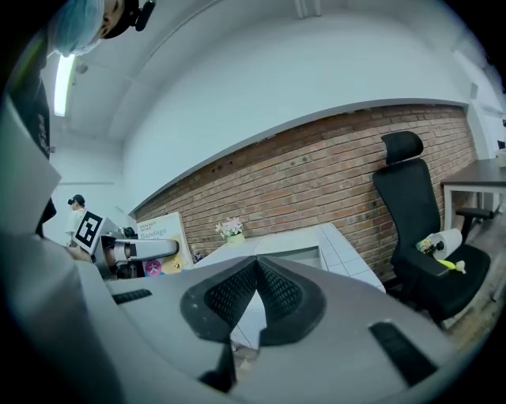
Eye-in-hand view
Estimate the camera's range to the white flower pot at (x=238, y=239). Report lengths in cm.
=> 80.8 cm.
